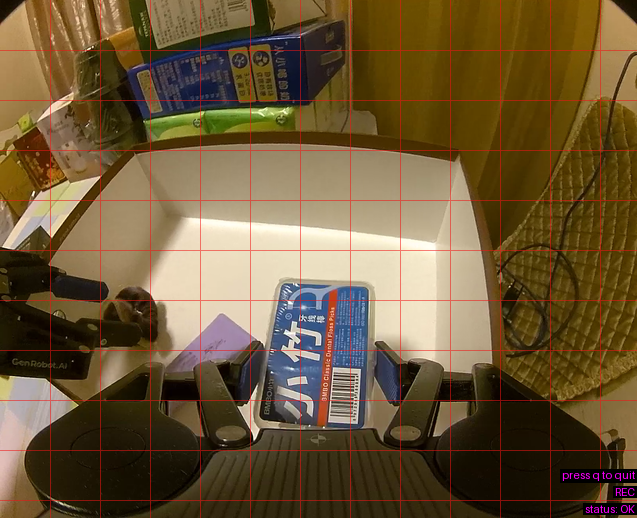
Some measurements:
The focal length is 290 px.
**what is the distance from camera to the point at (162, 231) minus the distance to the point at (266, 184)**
~59 millimetres

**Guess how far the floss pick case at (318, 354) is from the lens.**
~124 millimetres

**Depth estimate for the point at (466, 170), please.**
~200 millimetres

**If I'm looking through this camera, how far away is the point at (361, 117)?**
~479 millimetres

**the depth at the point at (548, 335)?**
~451 millimetres

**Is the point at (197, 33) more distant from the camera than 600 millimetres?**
Nope

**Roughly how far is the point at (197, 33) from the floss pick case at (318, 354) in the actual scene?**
~377 millimetres

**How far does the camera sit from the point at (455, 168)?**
~218 millimetres

